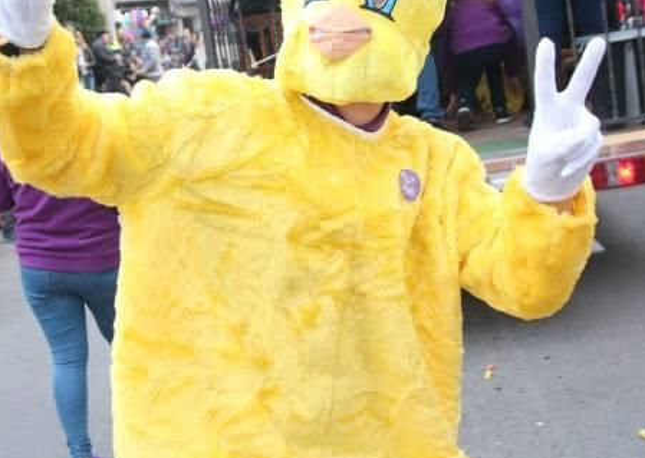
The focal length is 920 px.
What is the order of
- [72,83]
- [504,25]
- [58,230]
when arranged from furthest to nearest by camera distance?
[504,25]
[58,230]
[72,83]

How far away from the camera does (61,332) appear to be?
146 inches

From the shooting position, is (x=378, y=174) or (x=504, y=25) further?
(x=504, y=25)

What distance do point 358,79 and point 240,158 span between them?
269mm

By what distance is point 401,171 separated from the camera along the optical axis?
189 cm

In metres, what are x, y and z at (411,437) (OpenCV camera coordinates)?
(0.18, 0.42, 1.90)

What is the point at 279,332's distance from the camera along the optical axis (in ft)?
5.72

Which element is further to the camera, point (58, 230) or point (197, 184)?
point (58, 230)

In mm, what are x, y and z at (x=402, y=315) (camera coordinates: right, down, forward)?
(157, 168, 1832)

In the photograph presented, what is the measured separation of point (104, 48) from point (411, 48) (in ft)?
54.9

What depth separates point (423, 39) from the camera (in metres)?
1.89

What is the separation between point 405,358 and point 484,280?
0.75ft

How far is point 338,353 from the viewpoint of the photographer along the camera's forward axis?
70.1 inches

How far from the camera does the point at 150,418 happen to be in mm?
1757

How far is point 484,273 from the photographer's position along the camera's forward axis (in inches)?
74.2

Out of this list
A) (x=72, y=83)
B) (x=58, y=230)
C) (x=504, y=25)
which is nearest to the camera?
(x=72, y=83)

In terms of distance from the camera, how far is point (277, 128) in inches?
70.0

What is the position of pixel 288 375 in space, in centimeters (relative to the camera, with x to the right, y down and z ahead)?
(-7, 28, 175)

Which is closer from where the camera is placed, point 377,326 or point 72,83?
point 72,83

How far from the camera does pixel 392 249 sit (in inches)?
71.5

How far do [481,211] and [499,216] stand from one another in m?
0.06

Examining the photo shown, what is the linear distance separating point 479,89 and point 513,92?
10.0 inches

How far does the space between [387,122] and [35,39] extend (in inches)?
31.3
